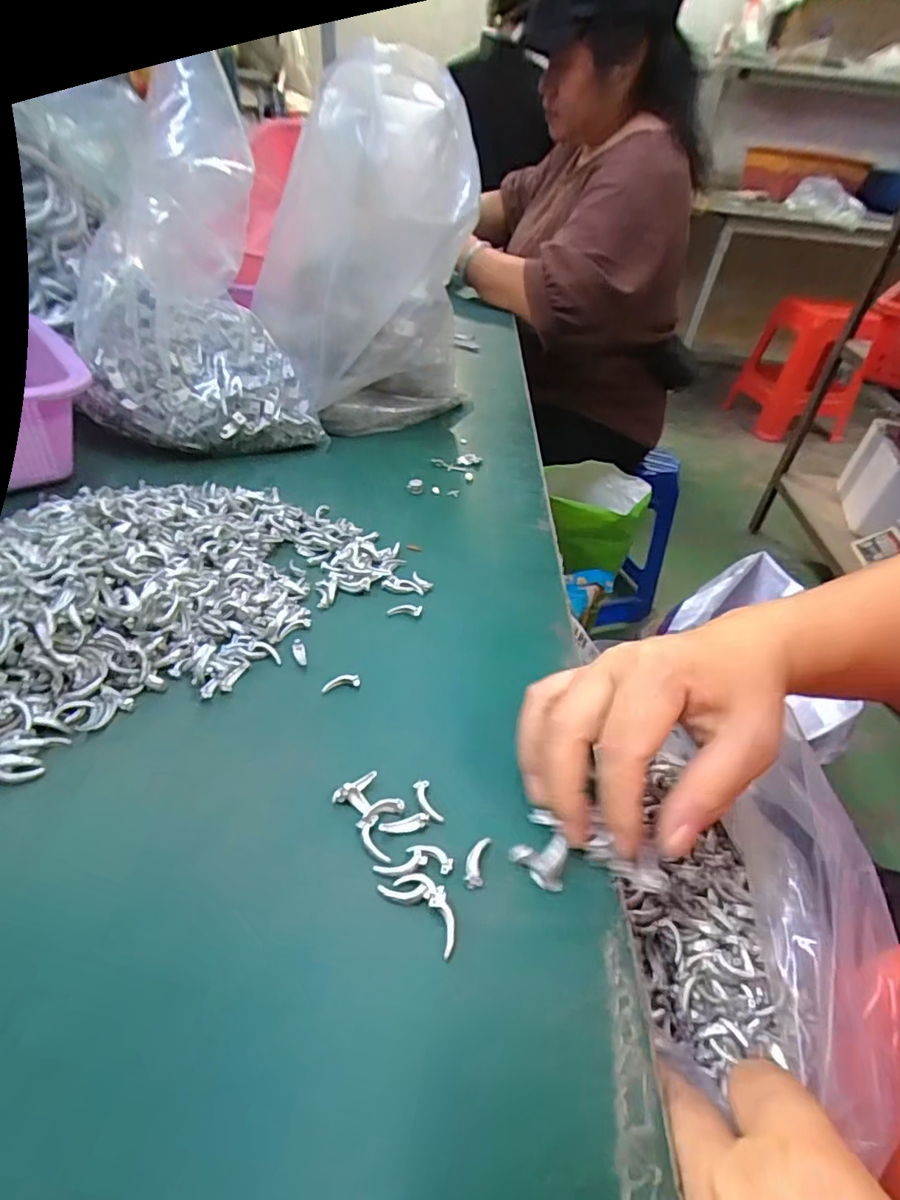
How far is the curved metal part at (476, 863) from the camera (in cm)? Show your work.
Opposite edges: (482, 838), (471, 889)
Actual size ≈ 2.1 cm
Size in the image = √((482 − 471)² + (889 − 838)²) = 52 px
Focal length ≈ 570 px
Depth = focal length × actual size / size in the image = 570 × 2.1 / 52 = 23.0 cm
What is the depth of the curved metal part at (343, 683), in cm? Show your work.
Opposite edges: (321, 688), (360, 681)
Actual size ≈ 2.1 cm
Size in the image = √((360 − 321)² + (688 − 681)²) = 40 px
Depth = focal length × actual size / size in the image = 570 × 2.1 / 40 = 29.9 cm
